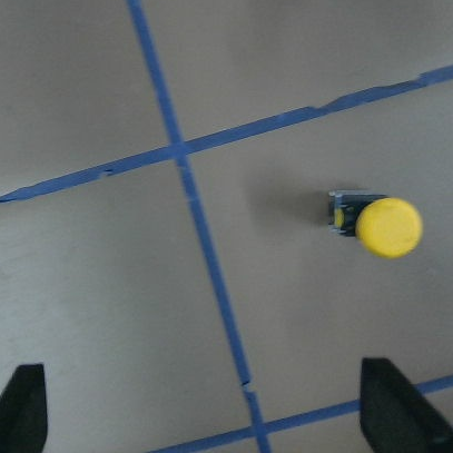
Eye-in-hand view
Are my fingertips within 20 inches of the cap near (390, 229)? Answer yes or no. Yes.
